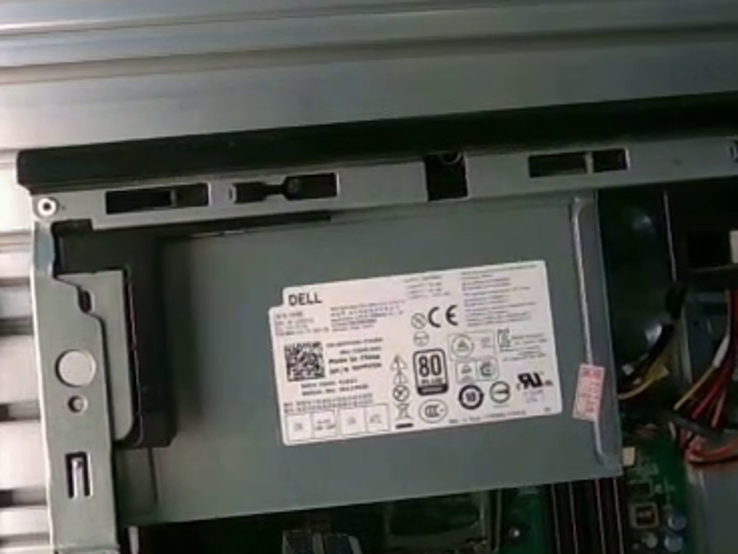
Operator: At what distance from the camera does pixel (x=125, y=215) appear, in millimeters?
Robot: 200
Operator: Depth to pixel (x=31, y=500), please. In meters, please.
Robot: 0.351
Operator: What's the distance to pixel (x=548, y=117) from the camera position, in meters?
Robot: 0.217
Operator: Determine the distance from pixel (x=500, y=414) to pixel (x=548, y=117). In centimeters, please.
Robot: 8.1
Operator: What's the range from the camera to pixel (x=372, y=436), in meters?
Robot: 0.218
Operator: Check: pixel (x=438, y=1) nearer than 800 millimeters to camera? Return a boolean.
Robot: true
